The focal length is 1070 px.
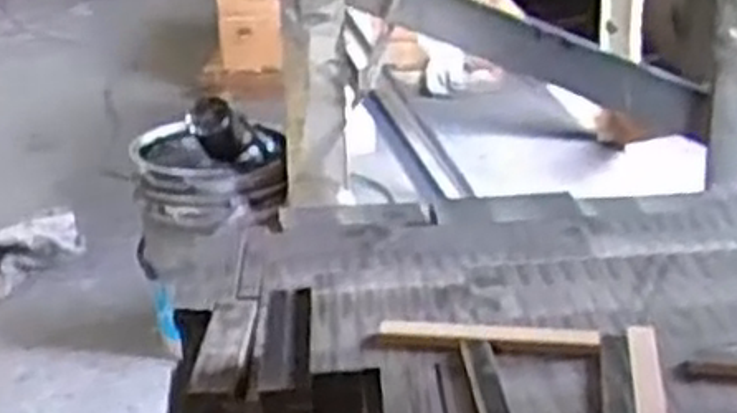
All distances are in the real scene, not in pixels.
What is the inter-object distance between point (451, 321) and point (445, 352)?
5.7 cm

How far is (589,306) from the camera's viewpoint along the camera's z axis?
899 mm

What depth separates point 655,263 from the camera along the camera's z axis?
96.6 centimetres

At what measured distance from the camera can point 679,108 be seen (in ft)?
5.338

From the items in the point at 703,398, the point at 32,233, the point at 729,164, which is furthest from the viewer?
the point at 32,233

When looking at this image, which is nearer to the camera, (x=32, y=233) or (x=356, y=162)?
(x=32, y=233)

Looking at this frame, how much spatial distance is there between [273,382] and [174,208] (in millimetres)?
989

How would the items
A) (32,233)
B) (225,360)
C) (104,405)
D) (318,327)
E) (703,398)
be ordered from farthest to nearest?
1. (32,233)
2. (104,405)
3. (225,360)
4. (318,327)
5. (703,398)

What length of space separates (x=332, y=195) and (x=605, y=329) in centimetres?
91.2

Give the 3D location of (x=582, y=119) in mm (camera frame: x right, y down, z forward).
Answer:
(559, -227, 2802)

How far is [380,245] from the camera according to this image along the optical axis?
119.9cm

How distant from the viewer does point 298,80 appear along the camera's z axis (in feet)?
5.505

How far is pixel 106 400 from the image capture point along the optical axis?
5.997ft

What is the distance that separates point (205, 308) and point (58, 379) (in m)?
0.937

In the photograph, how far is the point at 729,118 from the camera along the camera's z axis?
1.611 m

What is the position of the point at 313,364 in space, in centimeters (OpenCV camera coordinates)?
(-4.3, 12.4, 83.8)

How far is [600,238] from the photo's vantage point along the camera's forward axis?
3.894ft

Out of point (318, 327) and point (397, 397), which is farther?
point (318, 327)

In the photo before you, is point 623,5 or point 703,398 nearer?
point 703,398

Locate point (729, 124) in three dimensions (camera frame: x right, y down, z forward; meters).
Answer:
(0.545, -0.124, 1.617)

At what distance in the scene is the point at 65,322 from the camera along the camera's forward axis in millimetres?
2128

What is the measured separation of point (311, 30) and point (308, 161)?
0.728ft

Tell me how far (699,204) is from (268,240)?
0.500 m
